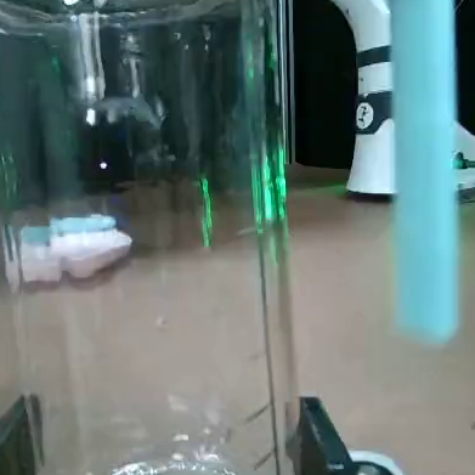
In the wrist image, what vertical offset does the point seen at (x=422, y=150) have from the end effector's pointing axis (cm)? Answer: 8.2 centimeters up relative to the gripper axis.
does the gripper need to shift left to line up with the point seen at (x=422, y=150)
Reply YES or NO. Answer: NO.
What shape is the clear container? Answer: Roughly cylindrical
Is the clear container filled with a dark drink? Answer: No, it isn't.
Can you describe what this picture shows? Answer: A clear glass container is seen up close over a brown surface, with a blurry light-blue stick on the right, a small white and blue object on the left, and a white robot arm or similar device with green lights in the background.
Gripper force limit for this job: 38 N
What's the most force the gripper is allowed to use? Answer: 38 N
